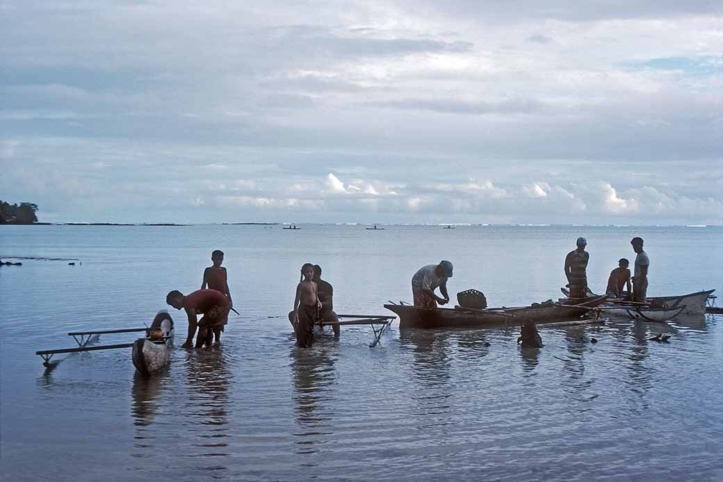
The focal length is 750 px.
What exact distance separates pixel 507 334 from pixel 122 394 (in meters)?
10.3

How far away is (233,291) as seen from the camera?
3603cm

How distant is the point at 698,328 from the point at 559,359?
7733mm

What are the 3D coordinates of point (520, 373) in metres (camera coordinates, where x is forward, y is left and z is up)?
(13.88, -2.96, -2.46)

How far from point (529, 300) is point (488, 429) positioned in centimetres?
2267

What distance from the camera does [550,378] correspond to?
1338cm

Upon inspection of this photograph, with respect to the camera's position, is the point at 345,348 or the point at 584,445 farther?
the point at 345,348

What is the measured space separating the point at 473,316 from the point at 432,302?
127 cm

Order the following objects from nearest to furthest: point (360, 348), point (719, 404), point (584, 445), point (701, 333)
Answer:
1. point (584, 445)
2. point (719, 404)
3. point (360, 348)
4. point (701, 333)

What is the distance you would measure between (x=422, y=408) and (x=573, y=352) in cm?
635

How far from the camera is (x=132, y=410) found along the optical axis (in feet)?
35.7

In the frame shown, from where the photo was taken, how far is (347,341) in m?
17.9

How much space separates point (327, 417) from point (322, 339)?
24.3ft

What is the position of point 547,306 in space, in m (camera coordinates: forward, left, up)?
(21.02, -5.24, -1.84)

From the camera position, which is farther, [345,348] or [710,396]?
[345,348]

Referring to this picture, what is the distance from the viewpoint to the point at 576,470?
841 cm

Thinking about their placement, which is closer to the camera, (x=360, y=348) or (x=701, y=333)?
(x=360, y=348)

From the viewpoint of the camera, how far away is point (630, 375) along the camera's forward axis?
13633 millimetres

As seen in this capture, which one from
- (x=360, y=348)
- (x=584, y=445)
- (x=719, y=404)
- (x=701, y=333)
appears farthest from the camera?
(x=701, y=333)

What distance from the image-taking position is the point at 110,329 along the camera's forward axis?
21.1 meters

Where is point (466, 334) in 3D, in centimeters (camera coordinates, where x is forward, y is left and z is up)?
(1898, -268, -239)

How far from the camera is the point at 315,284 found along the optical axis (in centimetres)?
1609

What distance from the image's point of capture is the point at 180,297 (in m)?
14.5
